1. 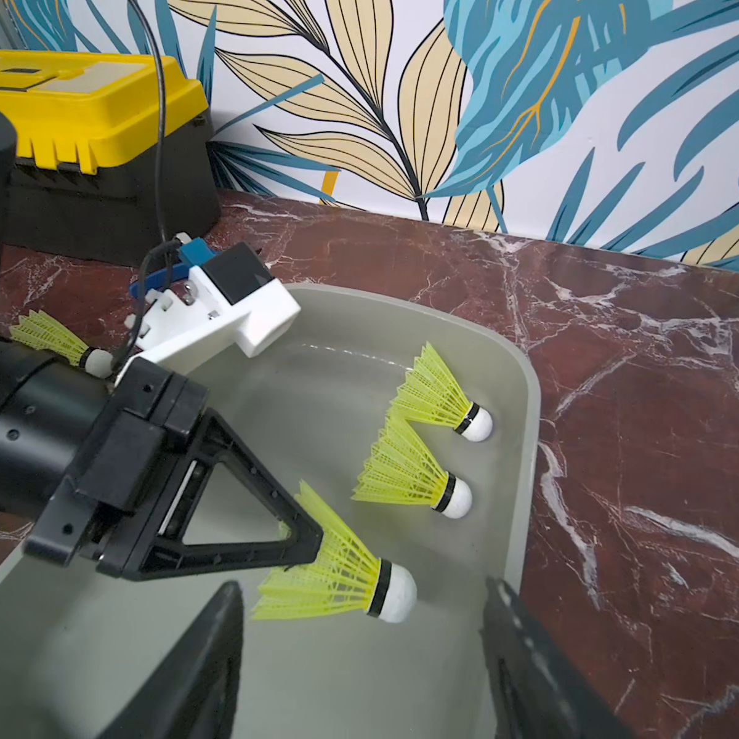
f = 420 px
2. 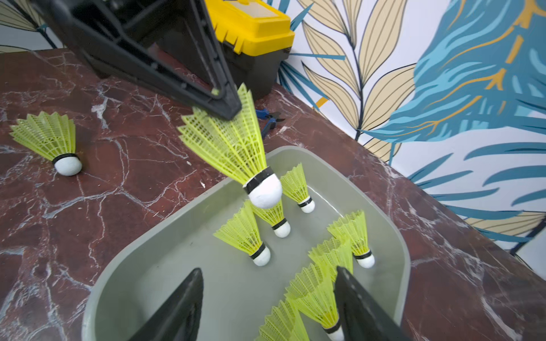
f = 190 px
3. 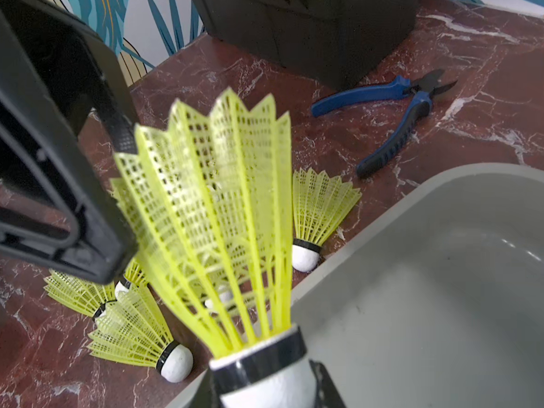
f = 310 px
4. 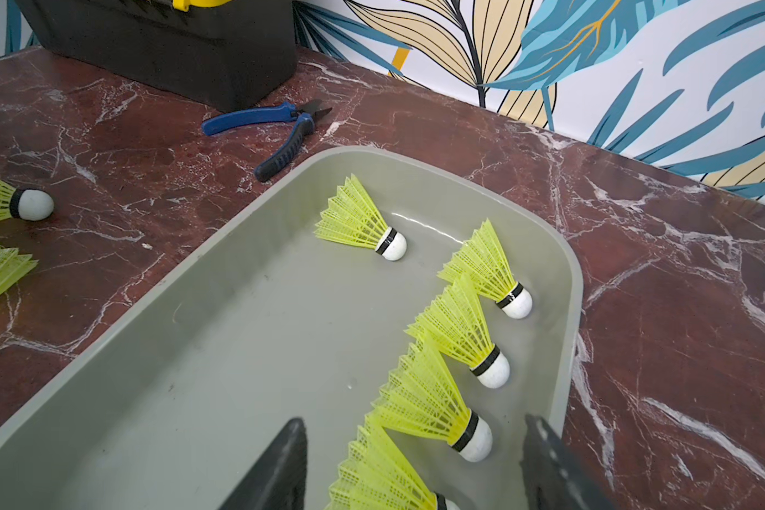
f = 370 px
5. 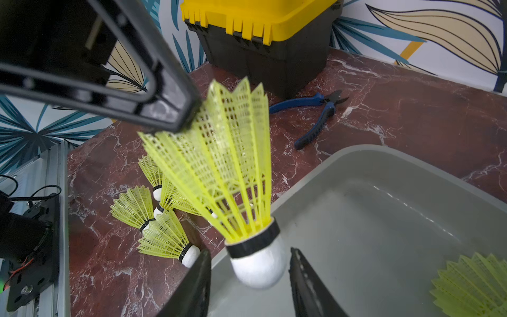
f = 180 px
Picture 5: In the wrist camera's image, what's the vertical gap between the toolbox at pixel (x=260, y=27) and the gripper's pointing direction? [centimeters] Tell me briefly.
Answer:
The toolbox at pixel (x=260, y=27) is 13.3 cm up.
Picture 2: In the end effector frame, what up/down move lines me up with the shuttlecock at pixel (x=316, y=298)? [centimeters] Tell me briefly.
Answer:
Approximately 13.6 cm down.
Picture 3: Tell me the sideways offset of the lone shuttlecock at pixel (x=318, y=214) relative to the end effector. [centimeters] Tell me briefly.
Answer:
Around 4.4 cm to the right.
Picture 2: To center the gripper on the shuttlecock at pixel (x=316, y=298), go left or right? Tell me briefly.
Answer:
Right.
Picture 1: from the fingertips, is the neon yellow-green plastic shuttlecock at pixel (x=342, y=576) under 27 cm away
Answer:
yes
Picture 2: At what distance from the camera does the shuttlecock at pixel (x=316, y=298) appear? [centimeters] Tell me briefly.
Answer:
Maybe 22.1 cm.
